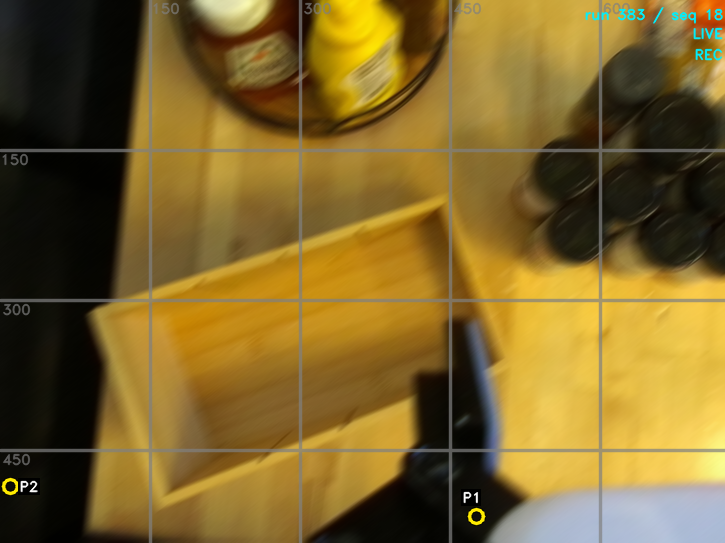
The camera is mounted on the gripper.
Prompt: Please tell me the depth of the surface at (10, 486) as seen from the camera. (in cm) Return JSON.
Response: {"result_cm": 69}

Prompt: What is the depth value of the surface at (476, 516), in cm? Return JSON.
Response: {"result_cm": 9}

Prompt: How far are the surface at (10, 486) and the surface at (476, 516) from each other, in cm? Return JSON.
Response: {"result_cm": 74}

